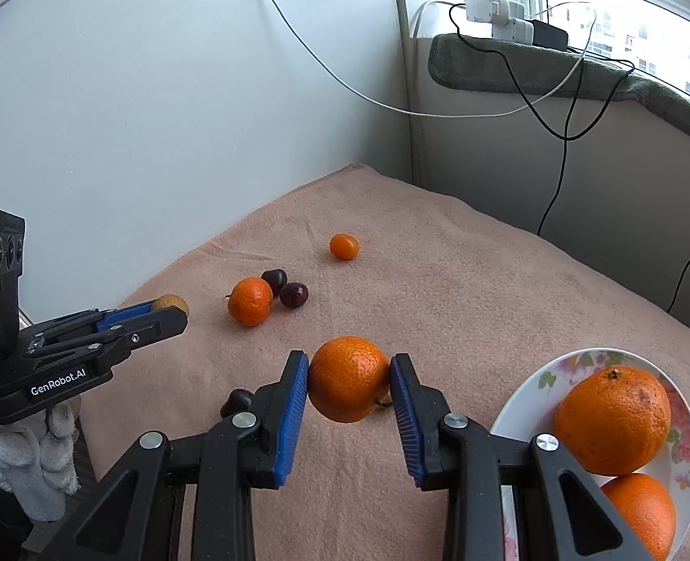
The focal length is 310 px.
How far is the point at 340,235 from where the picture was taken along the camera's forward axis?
299 millimetres

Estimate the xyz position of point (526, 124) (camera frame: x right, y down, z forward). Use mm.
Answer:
(242, -210, 328)

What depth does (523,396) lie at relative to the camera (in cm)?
15.0

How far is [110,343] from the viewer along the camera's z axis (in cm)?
13.2

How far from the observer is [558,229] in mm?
369

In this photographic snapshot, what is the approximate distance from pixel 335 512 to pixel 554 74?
0.48m

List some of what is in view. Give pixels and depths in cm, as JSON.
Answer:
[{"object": "white floral plate", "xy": [536, 393], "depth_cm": 15.2}, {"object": "peach terry towel", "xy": [471, 297], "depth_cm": 24.4}]

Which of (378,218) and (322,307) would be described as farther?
(378,218)

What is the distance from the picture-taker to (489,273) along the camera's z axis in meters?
0.26

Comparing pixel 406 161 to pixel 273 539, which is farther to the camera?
pixel 406 161

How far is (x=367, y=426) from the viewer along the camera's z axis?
18.4 centimetres

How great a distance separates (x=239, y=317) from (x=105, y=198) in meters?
0.19

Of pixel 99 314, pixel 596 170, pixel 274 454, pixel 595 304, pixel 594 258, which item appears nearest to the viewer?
pixel 274 454

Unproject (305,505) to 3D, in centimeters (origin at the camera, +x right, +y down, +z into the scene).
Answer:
(-2.4, 13.3, 14.9)

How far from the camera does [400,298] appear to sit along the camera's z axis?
25.7 cm

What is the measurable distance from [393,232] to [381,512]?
10.16 inches

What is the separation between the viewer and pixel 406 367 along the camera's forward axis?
109mm

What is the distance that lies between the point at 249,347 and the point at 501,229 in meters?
0.27
